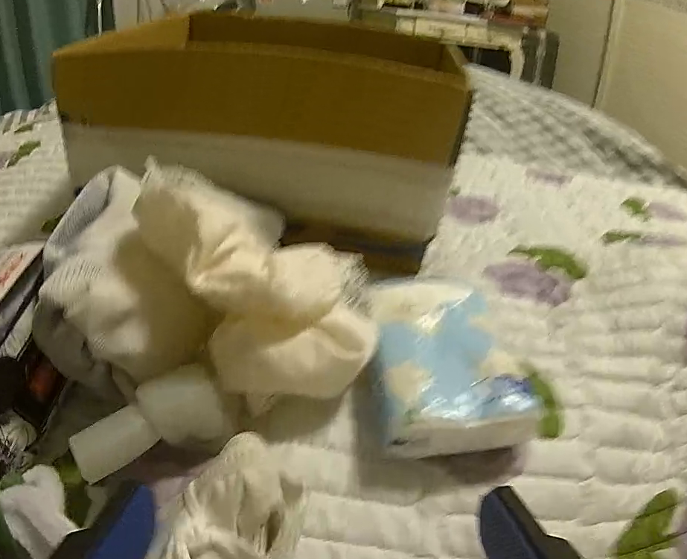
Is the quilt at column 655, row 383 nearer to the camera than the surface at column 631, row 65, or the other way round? The quilt at column 655, row 383 is nearer.
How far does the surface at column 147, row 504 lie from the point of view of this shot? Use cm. 9.2 cm or so.
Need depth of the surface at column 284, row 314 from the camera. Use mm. It's roughly 137 mm from the lens.
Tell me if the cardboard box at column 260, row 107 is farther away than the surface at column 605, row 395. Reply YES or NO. YES
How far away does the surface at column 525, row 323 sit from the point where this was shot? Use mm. The camera is 204 mm from the surface at column 525, row 323.
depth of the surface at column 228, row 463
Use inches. 4.7 in from the camera.
